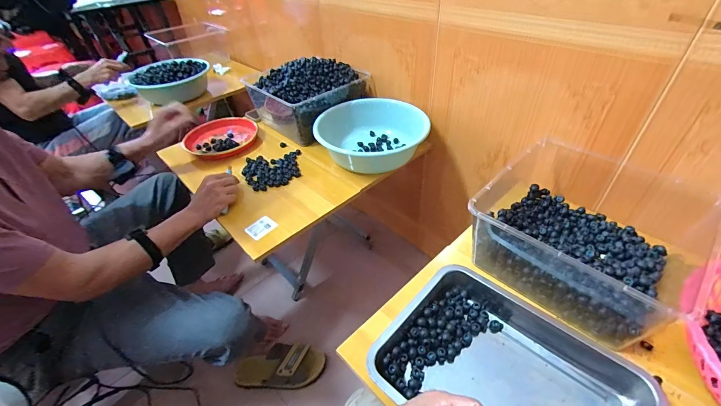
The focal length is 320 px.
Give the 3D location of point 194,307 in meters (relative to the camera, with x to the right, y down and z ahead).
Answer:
(-0.353, 0.222, 0.682)

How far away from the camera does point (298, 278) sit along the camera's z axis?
1102mm

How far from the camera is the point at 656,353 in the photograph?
469 millimetres

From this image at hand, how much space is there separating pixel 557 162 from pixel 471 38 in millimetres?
331

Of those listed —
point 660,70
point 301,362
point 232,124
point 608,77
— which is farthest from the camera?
point 232,124

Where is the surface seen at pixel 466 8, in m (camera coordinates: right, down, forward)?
(0.228, -0.418, 0.691)

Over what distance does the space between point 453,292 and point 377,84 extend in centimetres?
73.0

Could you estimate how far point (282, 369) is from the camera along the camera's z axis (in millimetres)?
898

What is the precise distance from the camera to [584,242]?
0.60m

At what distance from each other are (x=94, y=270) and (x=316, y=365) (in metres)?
0.62

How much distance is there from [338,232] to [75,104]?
47.63 inches

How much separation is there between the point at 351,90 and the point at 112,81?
44.12 inches

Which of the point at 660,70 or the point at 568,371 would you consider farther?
the point at 660,70

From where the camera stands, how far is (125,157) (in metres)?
0.84

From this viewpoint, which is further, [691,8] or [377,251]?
[377,251]

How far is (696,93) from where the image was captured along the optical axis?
499mm

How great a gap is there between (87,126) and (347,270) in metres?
1.23

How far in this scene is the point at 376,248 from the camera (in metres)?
1.27

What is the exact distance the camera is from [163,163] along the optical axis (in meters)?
1.00

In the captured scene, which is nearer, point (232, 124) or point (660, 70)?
point (660, 70)

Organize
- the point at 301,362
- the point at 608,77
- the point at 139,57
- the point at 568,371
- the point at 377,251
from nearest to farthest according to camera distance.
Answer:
the point at 568,371 → the point at 608,77 → the point at 301,362 → the point at 377,251 → the point at 139,57

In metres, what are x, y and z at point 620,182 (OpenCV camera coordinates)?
(0.512, -0.040, 0.632)

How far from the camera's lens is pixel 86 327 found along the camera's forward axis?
0.70 meters
